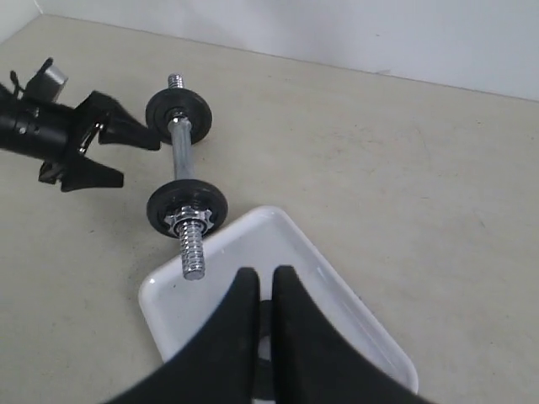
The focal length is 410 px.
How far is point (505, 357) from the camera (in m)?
0.379
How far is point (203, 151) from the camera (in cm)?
61.7
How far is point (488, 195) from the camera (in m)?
0.486
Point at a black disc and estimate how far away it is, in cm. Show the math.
Location: (197, 194)
Endpoints: (146, 210), (227, 204)
Span in the image = sqrt((227 - 146)**2 + (210 - 204)**2) = 81 px
Physical span ~ 9.0 cm
Distance = focal length * physical span / span in the image = 410 * 9.0 / 81 = 45.6 cm
